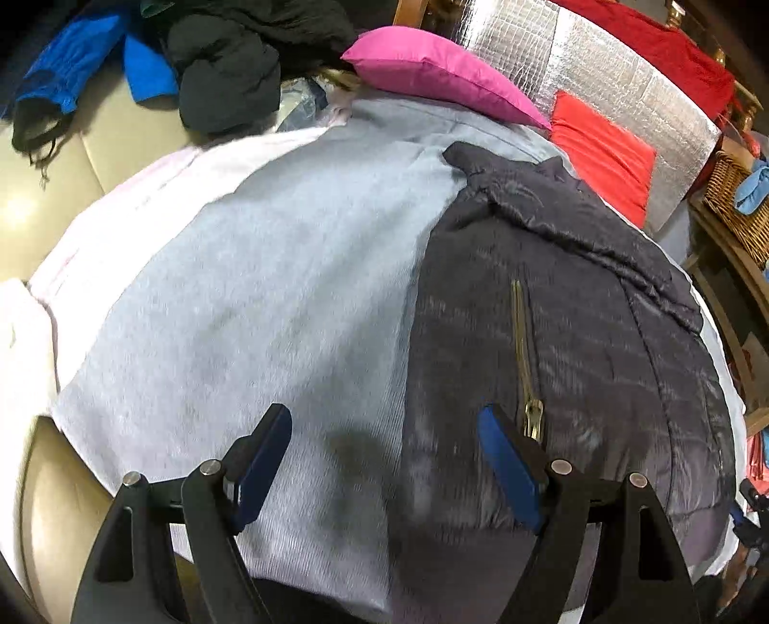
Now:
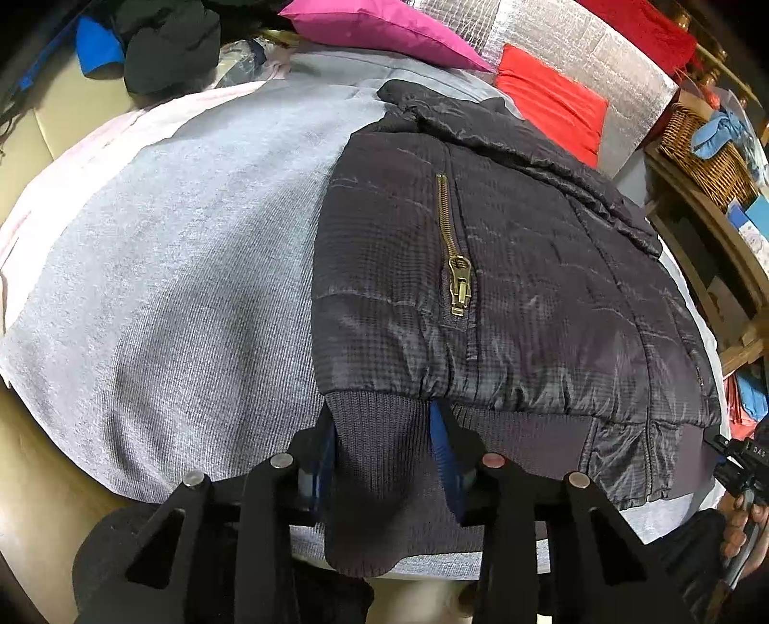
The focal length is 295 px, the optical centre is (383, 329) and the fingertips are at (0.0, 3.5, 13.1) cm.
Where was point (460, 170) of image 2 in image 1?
[532, 273]
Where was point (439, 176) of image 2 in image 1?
[514, 286]
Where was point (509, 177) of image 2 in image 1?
[573, 272]
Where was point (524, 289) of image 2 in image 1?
[581, 422]
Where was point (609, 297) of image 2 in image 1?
[649, 412]
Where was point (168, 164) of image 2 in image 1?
[236, 235]
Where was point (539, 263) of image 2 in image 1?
[595, 385]
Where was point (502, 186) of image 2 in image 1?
[567, 288]
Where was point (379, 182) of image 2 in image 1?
[463, 306]
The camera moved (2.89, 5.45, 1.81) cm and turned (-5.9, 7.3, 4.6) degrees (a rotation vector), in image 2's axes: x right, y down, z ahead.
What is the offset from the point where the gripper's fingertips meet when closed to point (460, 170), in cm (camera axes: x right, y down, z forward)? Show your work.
Same point in image 1: (532, 273)
Lens distortion: too large to triangulate
Estimated depth ~ 20.9 cm
Right of the camera ~ 6.3 cm
Down from the camera ~ -13.1 cm
From the fingertips = (right, down, depth) - fingertips = (6.3, -13.1, 20.9) - (0.0, 3.5, 13.1) = (6.3, -16.6, 7.8) cm
Between the fingers? no
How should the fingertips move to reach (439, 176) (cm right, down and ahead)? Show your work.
Same point in image 1: (514, 286)
Lens distortion: too large to triangulate
Estimated depth ~ 18.9 cm
Right of the camera ~ 4.0 cm
Down from the camera ~ -11.1 cm
From the fingertips = (right, down, depth) - fingertips = (4.0, -11.1, 18.9) - (0.0, 3.5, 13.1) = (4.0, -14.6, 5.8) cm
Between the fingers? no
